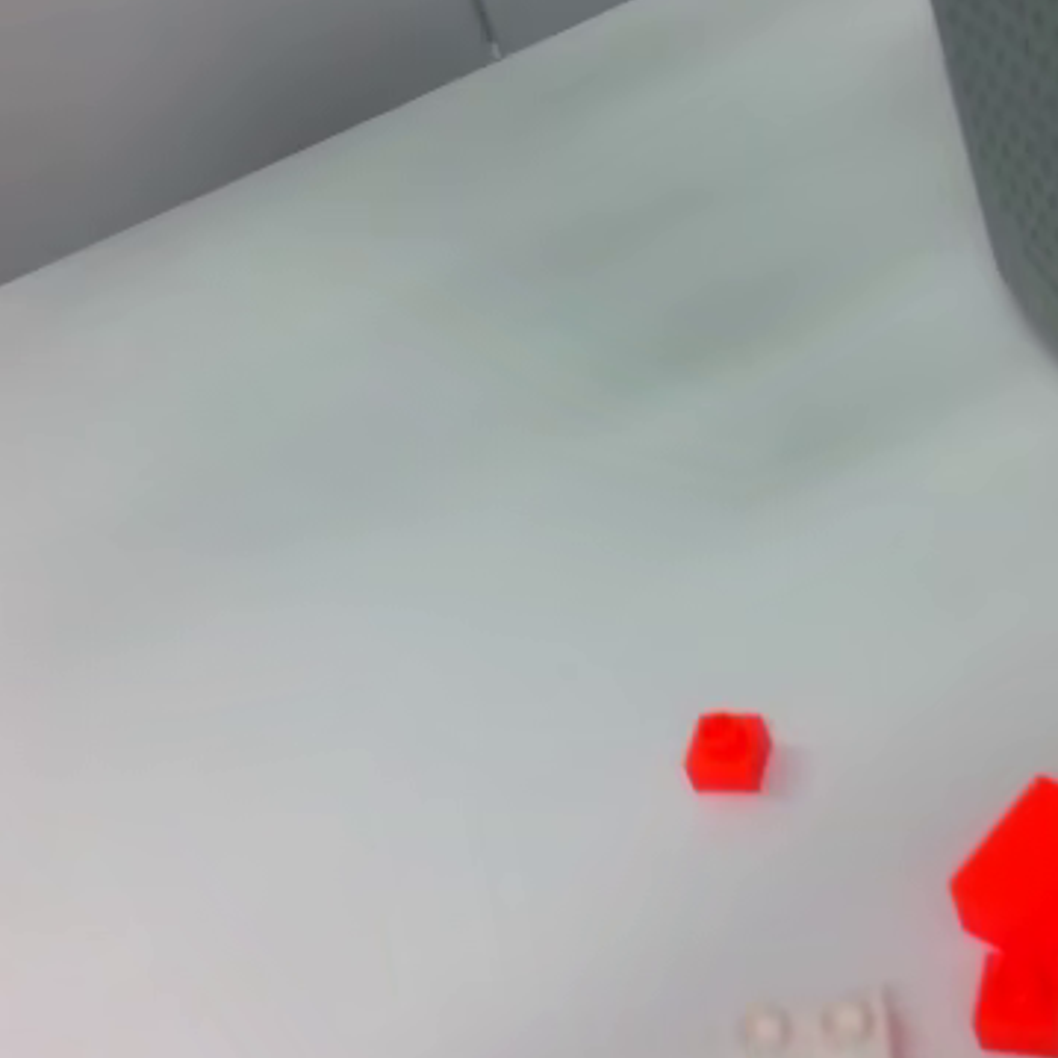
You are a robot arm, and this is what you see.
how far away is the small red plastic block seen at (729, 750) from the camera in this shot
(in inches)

About 15.7 inches from the camera.

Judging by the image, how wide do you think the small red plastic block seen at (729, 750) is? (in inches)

That'd be about 0.7 inches.

